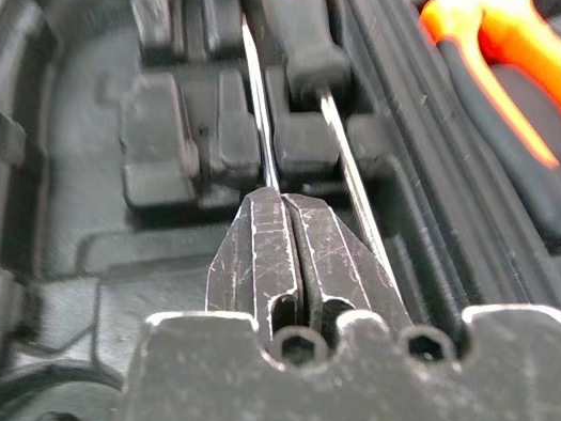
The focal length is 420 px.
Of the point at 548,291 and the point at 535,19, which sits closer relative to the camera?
the point at 548,291

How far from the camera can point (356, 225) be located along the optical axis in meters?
0.126

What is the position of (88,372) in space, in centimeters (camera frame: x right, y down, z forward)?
(-4.5, 3.8, 9.8)

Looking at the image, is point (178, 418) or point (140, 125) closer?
point (178, 418)

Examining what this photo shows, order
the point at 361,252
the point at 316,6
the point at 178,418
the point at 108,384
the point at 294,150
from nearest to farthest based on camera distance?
1. the point at 178,418
2. the point at 361,252
3. the point at 108,384
4. the point at 294,150
5. the point at 316,6

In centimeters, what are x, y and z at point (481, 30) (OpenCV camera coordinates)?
(7.6, -6.9, 16.2)

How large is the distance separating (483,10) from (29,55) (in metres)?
0.173

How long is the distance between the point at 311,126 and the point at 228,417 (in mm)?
102

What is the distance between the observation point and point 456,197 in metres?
0.115

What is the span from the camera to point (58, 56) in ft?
0.544

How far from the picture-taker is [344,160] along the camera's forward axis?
12.8cm

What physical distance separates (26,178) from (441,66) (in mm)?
137

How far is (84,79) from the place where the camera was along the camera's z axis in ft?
0.527

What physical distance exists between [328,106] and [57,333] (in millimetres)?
103

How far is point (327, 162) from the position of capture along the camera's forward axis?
4.92 inches

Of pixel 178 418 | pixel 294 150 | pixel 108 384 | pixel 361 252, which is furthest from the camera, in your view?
pixel 294 150

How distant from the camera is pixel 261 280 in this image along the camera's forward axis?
0.065m

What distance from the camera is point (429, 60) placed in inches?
5.53

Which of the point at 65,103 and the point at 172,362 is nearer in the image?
the point at 172,362

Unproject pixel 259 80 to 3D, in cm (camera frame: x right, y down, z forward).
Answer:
(-0.7, -4.6, 14.6)

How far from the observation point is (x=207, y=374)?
4.7cm

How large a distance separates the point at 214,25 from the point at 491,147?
112mm

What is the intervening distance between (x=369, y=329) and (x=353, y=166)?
0.256 ft
